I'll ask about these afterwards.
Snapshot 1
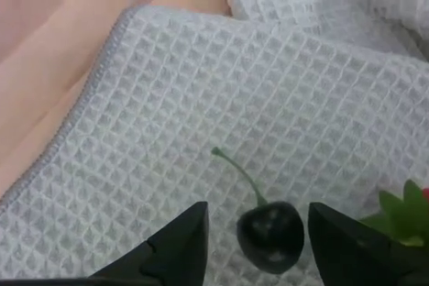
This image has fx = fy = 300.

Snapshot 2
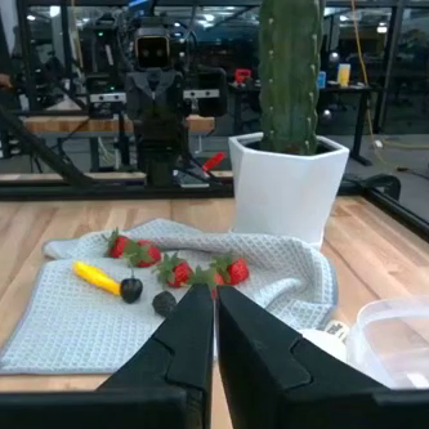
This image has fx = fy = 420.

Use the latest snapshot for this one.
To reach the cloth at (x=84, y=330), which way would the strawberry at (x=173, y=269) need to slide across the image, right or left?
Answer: left
